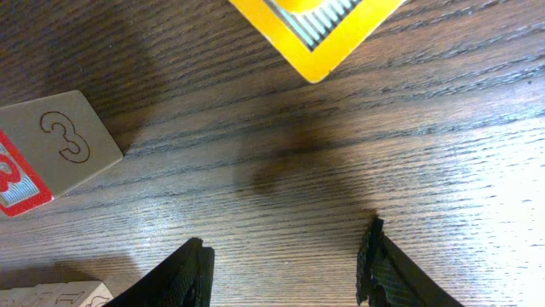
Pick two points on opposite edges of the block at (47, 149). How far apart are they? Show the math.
Real span ≈ 3.0 cm
Endpoints: (27, 102), (65, 192)
Span in pixels = √((65 − 27)² + (192 − 102)²) = 98 px
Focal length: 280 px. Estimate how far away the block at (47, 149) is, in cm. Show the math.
Depth = focal length × real span ÷ span in pixels = 280 × 3.0 ÷ 98 = 8.6 cm
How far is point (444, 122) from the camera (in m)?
0.07
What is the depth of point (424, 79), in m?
0.07
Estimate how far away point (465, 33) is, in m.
0.07
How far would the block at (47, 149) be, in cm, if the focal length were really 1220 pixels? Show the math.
Depth = focal length × real span ÷ span in pixels = 1220 × 3.0 ÷ 98 = 37.3 cm
